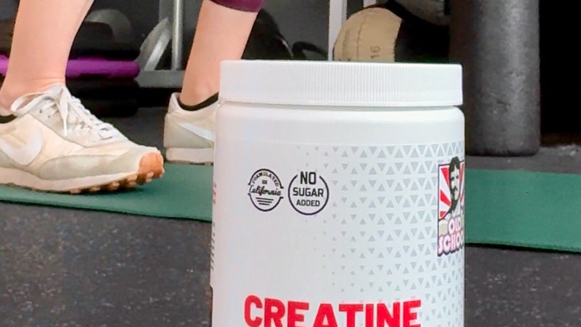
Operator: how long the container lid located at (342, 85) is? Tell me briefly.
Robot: close to 0.079 m
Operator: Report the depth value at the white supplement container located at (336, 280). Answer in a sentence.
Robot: That's 0.463 m.
